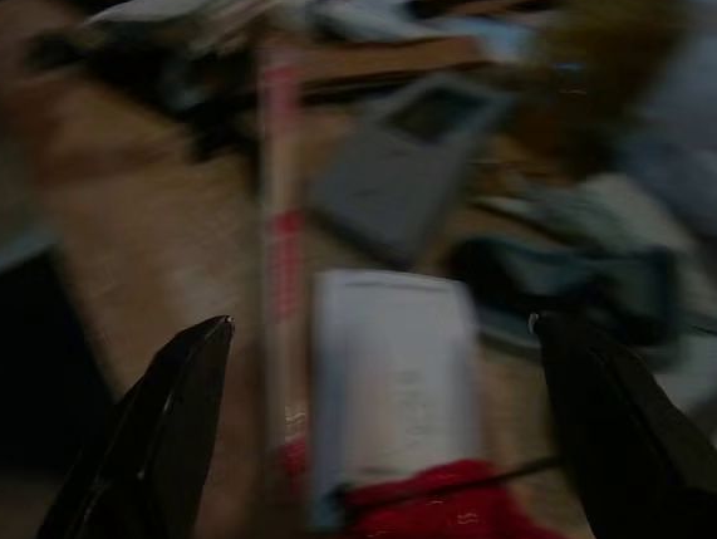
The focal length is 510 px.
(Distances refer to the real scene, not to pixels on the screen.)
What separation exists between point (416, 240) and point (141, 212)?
11.1 cm

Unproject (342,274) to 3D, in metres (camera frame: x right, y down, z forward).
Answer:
(-0.005, 0.002, 0.168)

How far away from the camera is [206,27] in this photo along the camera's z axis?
239mm

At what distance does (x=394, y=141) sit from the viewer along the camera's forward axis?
0.611ft

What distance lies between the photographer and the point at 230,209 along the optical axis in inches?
7.90

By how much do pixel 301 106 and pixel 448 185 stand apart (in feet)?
0.305

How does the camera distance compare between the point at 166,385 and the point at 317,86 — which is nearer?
the point at 166,385

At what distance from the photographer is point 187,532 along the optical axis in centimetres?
7.7

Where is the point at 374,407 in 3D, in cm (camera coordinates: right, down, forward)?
(0.4, 3.7, 13.9)

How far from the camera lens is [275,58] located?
9.54 inches

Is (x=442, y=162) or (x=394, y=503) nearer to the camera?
(x=394, y=503)

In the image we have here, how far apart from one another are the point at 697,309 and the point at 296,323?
0.124 m

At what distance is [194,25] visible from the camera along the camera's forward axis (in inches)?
9.36

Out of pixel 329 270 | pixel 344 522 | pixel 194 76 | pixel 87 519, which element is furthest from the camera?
pixel 194 76

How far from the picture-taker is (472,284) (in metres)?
0.172

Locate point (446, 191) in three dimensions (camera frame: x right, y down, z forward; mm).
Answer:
(30, -27, 175)

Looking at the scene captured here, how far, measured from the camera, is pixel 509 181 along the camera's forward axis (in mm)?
201

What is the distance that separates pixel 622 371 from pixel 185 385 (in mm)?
68

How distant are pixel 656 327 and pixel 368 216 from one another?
0.302ft

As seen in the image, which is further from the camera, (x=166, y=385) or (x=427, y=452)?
(x=427, y=452)

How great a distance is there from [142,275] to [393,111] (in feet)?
0.367

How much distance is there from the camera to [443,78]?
0.690ft

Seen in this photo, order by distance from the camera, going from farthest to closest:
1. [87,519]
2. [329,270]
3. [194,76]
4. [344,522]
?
1. [194,76]
2. [329,270]
3. [344,522]
4. [87,519]
